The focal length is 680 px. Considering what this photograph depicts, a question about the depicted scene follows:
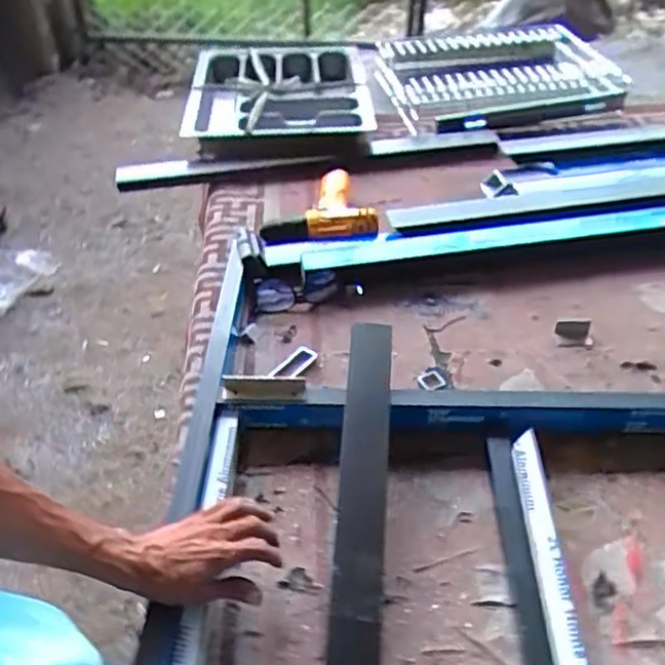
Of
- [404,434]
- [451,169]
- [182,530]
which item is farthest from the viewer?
[451,169]

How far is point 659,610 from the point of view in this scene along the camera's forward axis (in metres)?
0.653

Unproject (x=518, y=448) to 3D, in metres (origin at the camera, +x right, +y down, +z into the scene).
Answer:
(0.206, 0.129, 0.754)

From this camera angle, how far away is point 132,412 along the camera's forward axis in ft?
6.108

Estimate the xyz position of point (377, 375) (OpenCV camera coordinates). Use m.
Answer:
(0.050, 0.048, 0.767)

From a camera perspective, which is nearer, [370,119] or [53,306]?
[370,119]

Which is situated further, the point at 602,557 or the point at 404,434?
the point at 404,434

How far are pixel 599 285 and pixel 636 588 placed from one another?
474 mm

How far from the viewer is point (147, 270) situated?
235.5 cm

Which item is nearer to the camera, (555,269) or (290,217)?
(555,269)

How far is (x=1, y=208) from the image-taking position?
2.590 meters

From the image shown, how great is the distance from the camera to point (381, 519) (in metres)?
0.664

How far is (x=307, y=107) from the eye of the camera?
1.439 metres

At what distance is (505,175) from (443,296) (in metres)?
0.382

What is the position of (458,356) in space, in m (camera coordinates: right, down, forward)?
(0.168, 0.032, 0.911)

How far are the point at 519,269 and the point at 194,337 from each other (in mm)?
482

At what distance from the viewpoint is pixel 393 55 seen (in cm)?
163.9

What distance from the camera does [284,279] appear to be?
1.021 meters

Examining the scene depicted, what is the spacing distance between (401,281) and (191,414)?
0.370 m

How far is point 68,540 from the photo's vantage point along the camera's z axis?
547 mm

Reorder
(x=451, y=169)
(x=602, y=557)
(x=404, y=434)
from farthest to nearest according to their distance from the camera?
(x=451, y=169), (x=404, y=434), (x=602, y=557)

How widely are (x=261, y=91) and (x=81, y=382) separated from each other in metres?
0.960

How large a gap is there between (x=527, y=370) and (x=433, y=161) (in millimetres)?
557
